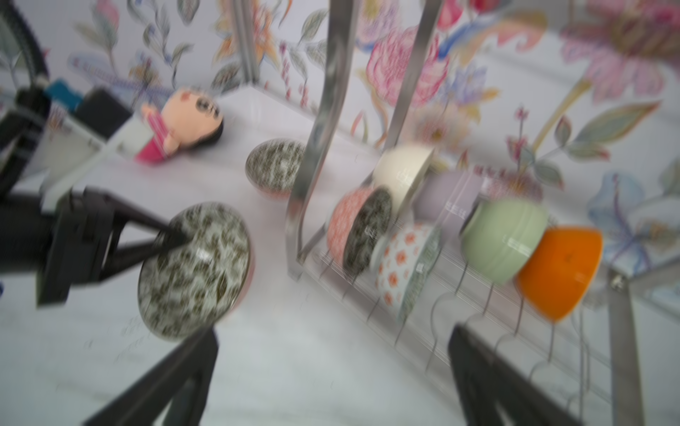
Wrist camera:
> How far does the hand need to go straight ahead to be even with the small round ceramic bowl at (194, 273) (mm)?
152 mm
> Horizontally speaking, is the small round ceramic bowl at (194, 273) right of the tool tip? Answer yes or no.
No
